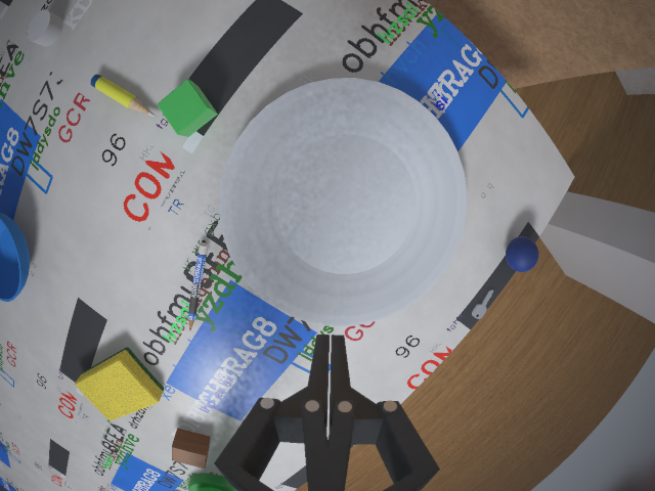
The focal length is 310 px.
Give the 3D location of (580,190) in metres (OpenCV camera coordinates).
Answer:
(1.469, -0.318, 1.354)

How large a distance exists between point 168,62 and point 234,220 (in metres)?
0.174

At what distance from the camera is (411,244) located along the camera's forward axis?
0.313 meters

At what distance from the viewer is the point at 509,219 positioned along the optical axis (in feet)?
1.078

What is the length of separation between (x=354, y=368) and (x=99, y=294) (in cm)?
31.9

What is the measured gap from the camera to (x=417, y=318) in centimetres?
34.7

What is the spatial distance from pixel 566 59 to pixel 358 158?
53.3 centimetres

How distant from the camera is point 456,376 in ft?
5.126

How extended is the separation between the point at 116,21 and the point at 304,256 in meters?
0.331

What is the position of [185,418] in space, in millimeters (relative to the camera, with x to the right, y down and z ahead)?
(-196, 240, 350)

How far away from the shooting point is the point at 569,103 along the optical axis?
3.952 ft

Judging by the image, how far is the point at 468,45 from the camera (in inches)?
10.49

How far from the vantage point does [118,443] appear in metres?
0.355

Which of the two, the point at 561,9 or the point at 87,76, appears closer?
the point at 87,76

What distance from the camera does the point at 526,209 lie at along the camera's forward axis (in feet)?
1.078

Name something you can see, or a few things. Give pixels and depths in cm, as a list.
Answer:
- plate (343, 202): 29.4 cm
- marker (119, 94): 22.6 cm
- ball (522, 254): 30.2 cm
- key (482, 307): 35.3 cm
- cube (186, 108): 22.3 cm
- sponge (120, 385): 29.4 cm

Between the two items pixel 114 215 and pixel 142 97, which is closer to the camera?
pixel 142 97

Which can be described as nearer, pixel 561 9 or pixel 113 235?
pixel 113 235
